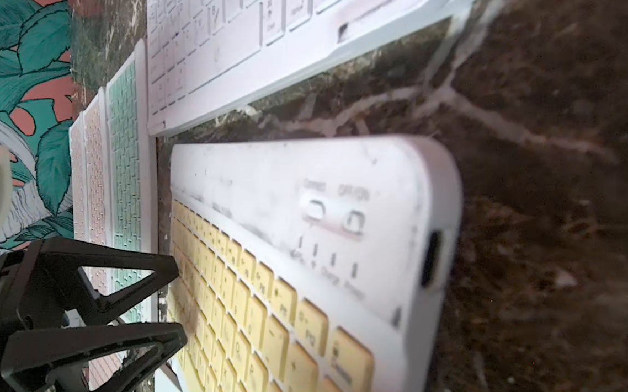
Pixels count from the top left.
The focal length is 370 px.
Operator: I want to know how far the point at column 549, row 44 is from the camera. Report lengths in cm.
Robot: 10.2
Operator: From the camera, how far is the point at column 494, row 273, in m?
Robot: 0.105
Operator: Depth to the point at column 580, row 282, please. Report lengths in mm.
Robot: 92
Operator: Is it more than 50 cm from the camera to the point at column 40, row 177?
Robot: Yes.
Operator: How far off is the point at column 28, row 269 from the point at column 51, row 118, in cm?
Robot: 60.0
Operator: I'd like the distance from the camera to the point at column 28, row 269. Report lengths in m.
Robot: 0.184
